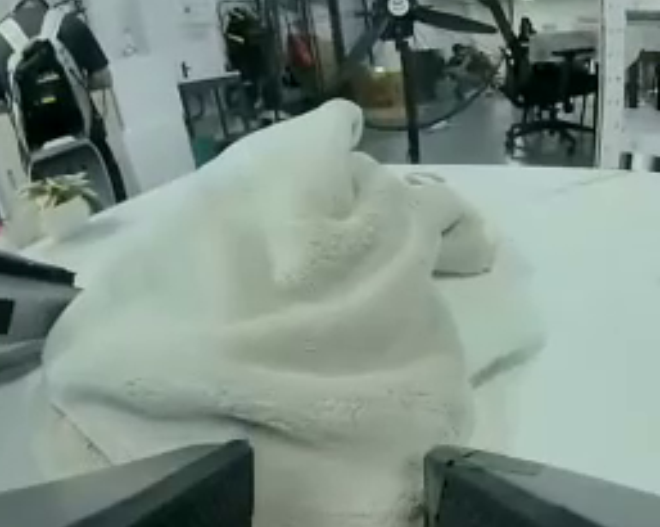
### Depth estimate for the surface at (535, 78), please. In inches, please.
80.5 in

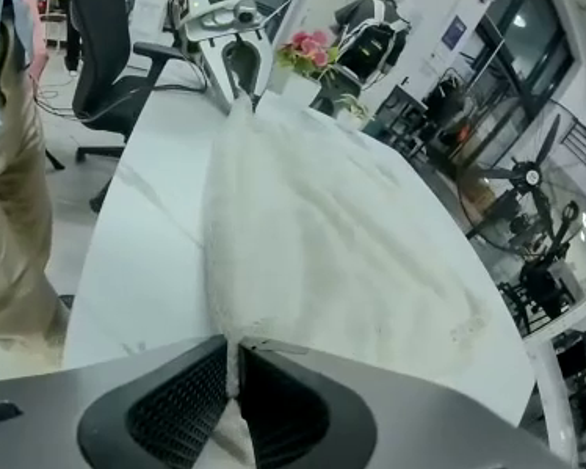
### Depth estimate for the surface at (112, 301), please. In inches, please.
3.7 in

